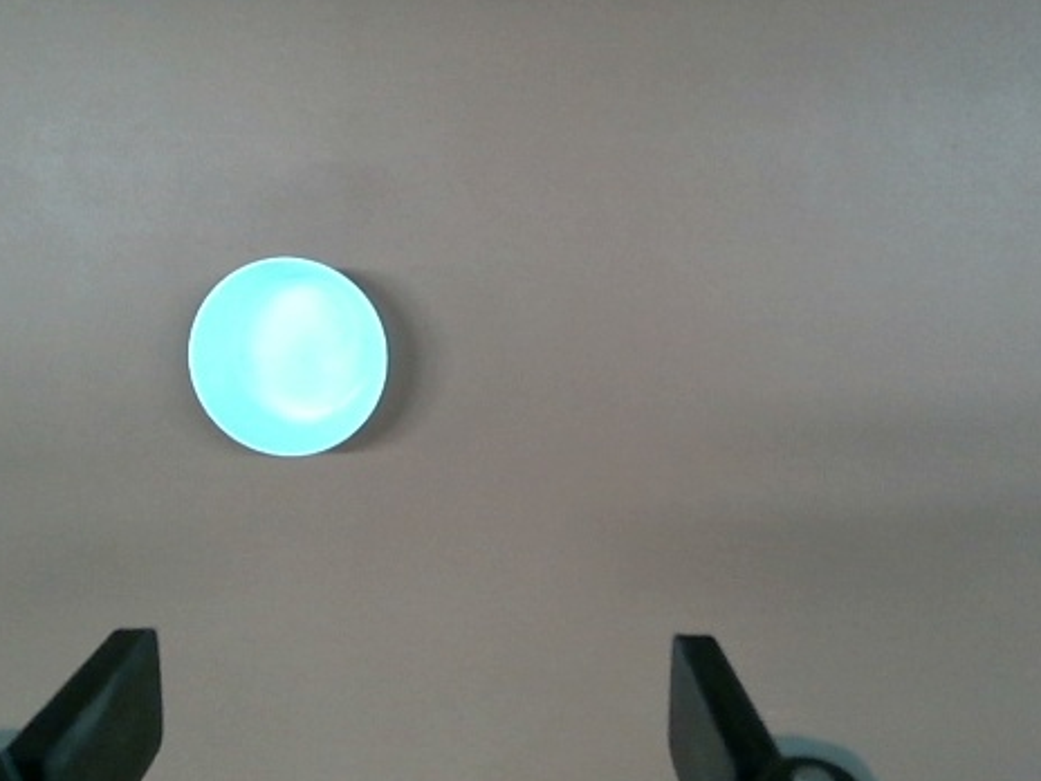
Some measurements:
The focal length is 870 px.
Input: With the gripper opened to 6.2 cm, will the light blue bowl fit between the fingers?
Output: No.
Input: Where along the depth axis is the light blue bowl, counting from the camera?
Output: 55.1 cm.
